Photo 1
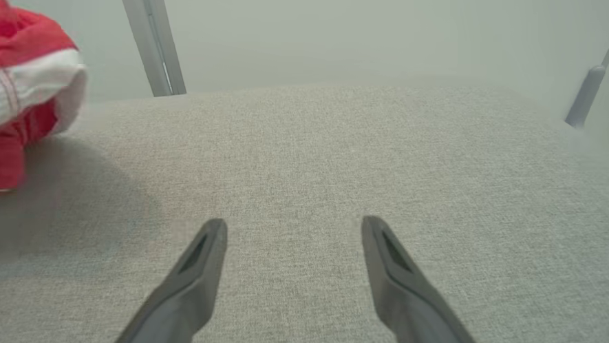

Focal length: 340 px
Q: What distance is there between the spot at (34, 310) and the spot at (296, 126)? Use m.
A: They're about 0.246m apart.
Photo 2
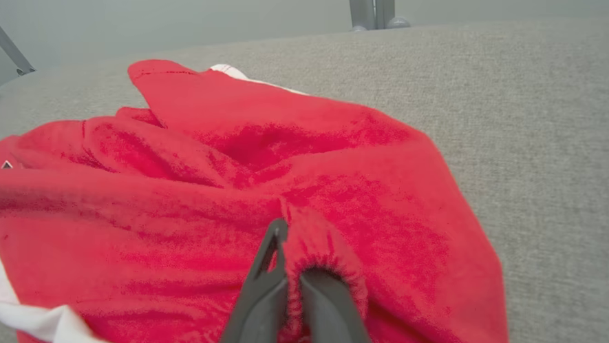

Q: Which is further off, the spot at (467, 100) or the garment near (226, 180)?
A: Probably the spot at (467, 100).
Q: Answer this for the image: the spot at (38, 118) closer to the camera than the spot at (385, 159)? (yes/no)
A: no
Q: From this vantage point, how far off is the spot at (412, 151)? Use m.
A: The depth is 0.138m.
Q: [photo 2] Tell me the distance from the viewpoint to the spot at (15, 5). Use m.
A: Around 0.808m.
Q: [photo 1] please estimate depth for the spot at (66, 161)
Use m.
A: Roughly 0.287m.
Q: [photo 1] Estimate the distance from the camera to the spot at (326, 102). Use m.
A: It's 0.384m away.
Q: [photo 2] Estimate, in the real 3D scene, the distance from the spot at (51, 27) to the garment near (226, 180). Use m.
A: Just about 0.975m.
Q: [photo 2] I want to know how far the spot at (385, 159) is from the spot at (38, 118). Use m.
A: Estimated: 0.339m.
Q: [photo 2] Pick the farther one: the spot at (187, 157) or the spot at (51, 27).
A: The spot at (51, 27) is further.
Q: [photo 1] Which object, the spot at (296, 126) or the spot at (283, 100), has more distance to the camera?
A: the spot at (283, 100)
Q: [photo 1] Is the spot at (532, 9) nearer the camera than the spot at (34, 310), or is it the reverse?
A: The spot at (34, 310) is closest.
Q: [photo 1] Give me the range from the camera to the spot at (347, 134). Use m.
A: 0.317m from the camera.
